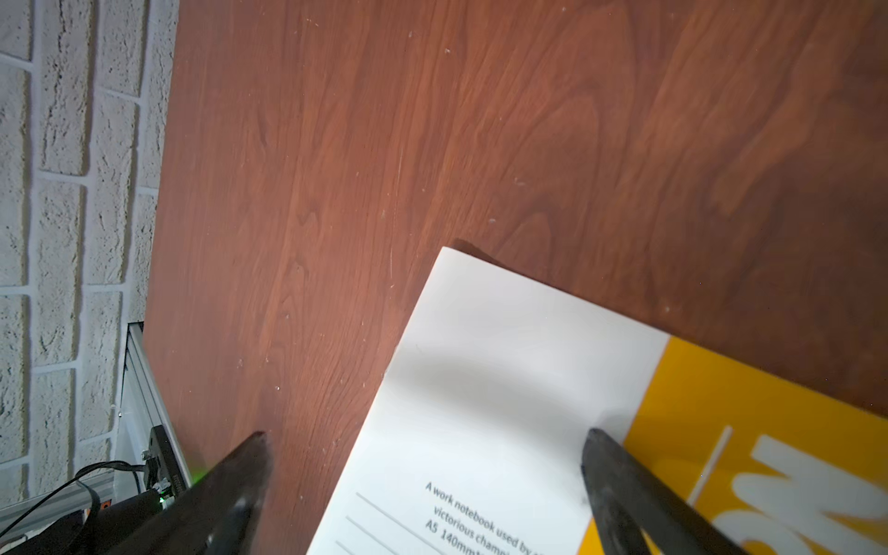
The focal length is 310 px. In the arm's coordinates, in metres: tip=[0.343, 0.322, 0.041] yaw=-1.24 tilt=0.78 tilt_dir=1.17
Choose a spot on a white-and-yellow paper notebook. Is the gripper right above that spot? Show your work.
White-and-yellow paper notebook: pixel (504, 384)
Going straight down, the gripper lands at: (476, 417)
Gap right in the image ~ 0.011 m
Gap up in the image ~ 0.014 m
Image right, in the arm's axes = (cos(yaw), sin(yaw)) = (cos(-1.24), sin(-1.24)) = (0.325, -0.946)
Image up, in the arm's axes = (-sin(yaw), cos(yaw)) = (0.946, 0.325)
Move = gap right * image right + gap up * image up = 0.011 * (0.325, -0.946) + 0.014 * (0.946, 0.325) = (0.017, -0.006) m
Goal = tip + move = (0.343, 0.322) + (0.017, -0.006) = (0.360, 0.316) m
Length of the move = sqrt(0.017**2 + (-0.006)**2) = 0.018 m
Lined up (within 0.02 m)? 0.018 < 0.02, so yes
